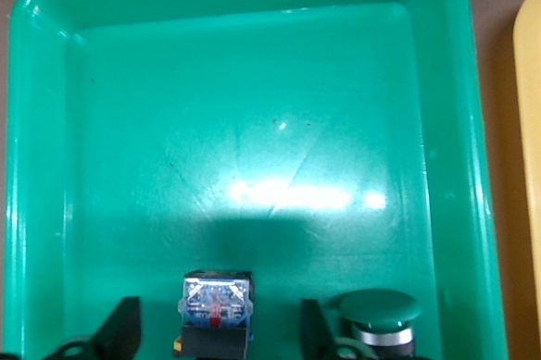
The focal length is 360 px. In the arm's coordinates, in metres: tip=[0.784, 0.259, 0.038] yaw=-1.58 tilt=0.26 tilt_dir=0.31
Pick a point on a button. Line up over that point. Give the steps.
Button: at (216, 313)
Where the gripper would land: (227, 308)
Offset right in the picture ≈ -0.006 m
Offset up in the picture ≈ -0.002 m
Picture right, in the arm's axes = (cos(yaw), sin(yaw)) = (cos(-1.58), sin(-1.58)) = (-0.009, -1.000)
Picture up, in the arm's axes = (-sin(yaw), cos(yaw)) = (1.000, -0.009)
Move = offset right × picture right + offset up × picture up = -0.006 × (-0.009, -1.000) + (-0.002) × (1.000, -0.009) = (-0.002, 0.006) m
Target = tip + move = (0.784, 0.259) + (-0.002, 0.006) = (0.782, 0.265) m
Length of the move = √((-0.002)² + 0.006²) = 0.006 m
Already lined up (within 0.02 m)? 0.006 < 0.02, so yes
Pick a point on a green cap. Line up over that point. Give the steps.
Green cap: at (380, 318)
Where the gripper would land: (227, 308)
Offset right in the picture ≈ 0.074 m
Offset up in the picture ≈ -0.004 m
Picture right, in the arm's axes = (cos(yaw), sin(yaw)) = (cos(-1.58), sin(-1.58)) = (-0.009, -1.000)
Picture up, in the arm's axes = (-sin(yaw), cos(yaw)) = (1.000, -0.009)
Move = offset right × picture right + offset up × picture up = 0.074 × (-0.009, -1.000) + (-0.004) × (1.000, -0.009) = (-0.005, -0.074) m
Target = tip + move = (0.784, 0.259) + (-0.005, -0.074) = (0.779, 0.185) m
Length of the move = √((-0.005)² + (-0.074)²) = 0.074 m
Already lined up (within 0.02 m)? 0.074 ≥ 0.02, so no
